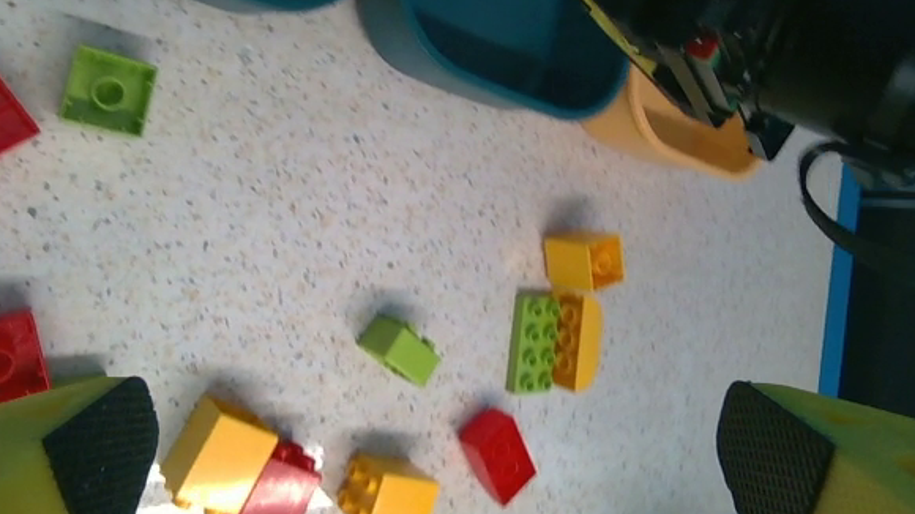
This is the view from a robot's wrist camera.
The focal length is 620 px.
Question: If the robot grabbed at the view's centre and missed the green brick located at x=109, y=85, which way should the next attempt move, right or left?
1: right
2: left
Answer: 2

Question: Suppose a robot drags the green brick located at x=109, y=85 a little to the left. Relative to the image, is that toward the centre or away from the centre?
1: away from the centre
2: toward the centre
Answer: 1

